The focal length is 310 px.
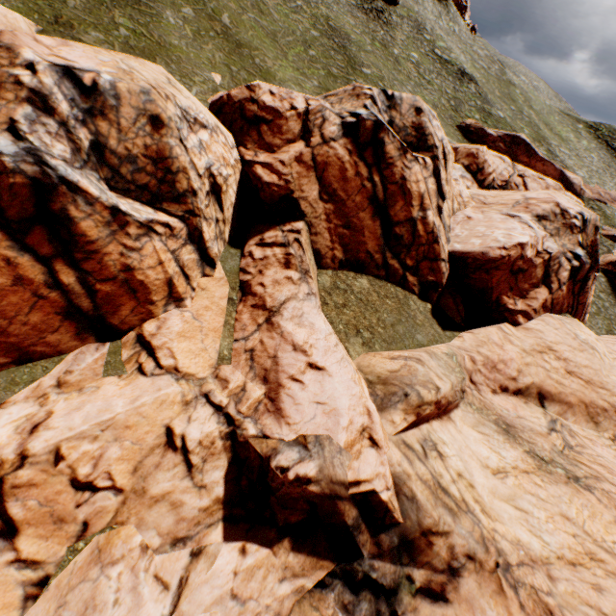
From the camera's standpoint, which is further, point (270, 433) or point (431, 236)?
point (431, 236)

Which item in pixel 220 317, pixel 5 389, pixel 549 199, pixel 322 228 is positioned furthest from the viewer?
pixel 549 199

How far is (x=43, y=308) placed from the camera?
9883 mm

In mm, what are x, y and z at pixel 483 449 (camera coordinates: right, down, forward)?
(7744, 6259, 13578)

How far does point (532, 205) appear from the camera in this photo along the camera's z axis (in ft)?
75.9

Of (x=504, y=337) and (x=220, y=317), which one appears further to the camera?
(x=504, y=337)

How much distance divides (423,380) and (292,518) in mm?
7450

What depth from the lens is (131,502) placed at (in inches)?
372

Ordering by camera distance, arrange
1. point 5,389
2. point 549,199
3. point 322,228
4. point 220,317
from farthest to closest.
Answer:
point 549,199 > point 322,228 > point 220,317 > point 5,389

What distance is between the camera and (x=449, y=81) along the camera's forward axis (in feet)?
139

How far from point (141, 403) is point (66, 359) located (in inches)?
127

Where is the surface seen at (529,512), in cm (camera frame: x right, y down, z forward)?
(834, 769, 1158)

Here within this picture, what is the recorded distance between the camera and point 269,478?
32.5 ft

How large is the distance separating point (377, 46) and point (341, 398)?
4597cm

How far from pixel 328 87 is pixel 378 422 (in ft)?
100

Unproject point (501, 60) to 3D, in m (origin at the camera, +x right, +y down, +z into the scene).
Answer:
(47.11, -60.20, 74.81)

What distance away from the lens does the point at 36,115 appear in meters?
9.00

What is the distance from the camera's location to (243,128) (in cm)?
1684

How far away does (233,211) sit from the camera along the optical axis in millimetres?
16141

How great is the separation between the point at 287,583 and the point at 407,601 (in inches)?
146

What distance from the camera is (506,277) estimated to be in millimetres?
19688

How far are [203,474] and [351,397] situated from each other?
5832mm

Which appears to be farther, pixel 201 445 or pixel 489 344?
pixel 489 344
